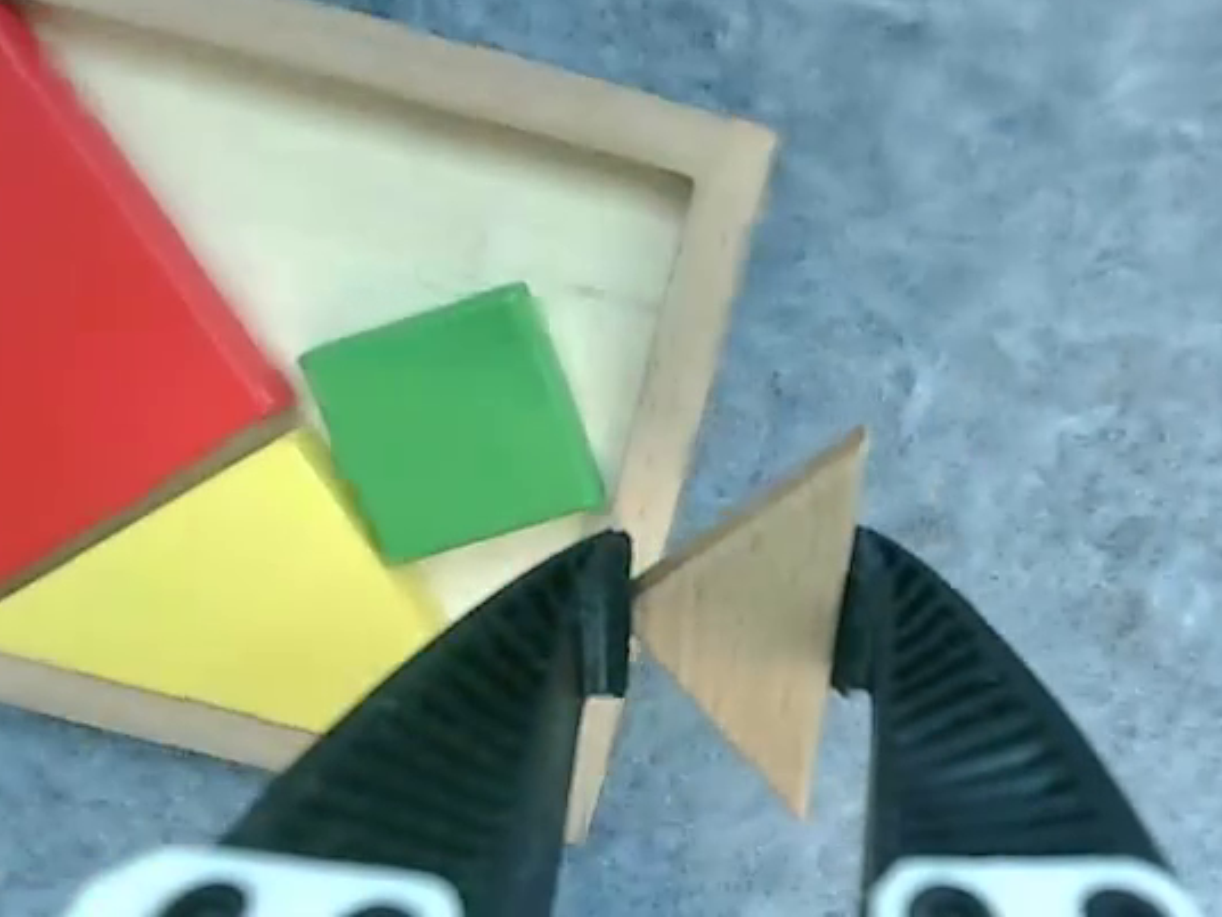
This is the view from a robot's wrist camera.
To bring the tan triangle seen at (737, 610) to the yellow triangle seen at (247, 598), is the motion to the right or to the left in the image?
left

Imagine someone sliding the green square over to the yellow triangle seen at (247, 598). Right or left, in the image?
left

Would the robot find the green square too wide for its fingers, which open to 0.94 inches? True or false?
true

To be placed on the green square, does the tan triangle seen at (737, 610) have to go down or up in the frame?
up

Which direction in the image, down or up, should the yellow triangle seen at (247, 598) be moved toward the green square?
up

